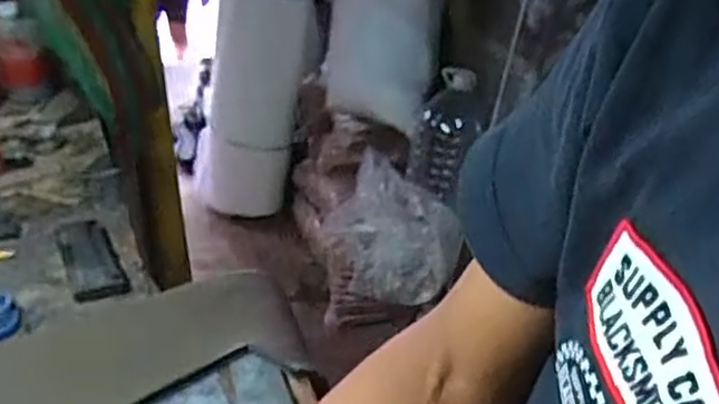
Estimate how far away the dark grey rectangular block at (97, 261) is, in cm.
83.7
